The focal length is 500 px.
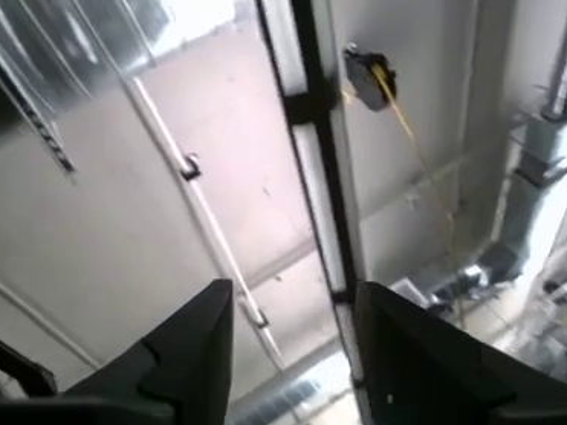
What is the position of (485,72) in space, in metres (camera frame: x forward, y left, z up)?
(3.189, -1.254, 0.874)

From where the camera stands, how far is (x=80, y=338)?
294.9 cm

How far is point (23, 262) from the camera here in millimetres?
2373

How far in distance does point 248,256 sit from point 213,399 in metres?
3.116

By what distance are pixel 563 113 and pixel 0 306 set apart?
12.246 feet

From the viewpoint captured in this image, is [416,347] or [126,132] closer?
[416,347]

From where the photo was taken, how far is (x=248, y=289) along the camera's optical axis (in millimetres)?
3373

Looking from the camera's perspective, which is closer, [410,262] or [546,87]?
[546,87]

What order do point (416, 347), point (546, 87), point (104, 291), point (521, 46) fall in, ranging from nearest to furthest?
point (416, 347)
point (104, 291)
point (521, 46)
point (546, 87)

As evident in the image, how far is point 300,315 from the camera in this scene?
388.7 centimetres

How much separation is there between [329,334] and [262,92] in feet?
8.140

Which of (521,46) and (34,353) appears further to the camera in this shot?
(521,46)

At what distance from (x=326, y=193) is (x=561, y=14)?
7.715 feet

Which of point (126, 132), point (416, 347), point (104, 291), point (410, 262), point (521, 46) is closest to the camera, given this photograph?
point (416, 347)

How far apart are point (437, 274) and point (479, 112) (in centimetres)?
160.2

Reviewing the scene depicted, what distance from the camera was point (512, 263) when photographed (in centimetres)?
474.1

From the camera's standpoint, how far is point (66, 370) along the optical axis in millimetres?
3083

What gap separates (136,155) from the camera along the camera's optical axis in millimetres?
2293

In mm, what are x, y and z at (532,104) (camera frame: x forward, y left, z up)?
(3672, -1776, 771)

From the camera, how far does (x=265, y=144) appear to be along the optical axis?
104.08 inches

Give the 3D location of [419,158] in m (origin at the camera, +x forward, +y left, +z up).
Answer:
(3.412, -0.908, 0.365)

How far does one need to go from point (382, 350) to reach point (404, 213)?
377.4cm

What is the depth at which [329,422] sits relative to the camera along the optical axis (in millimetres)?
4482
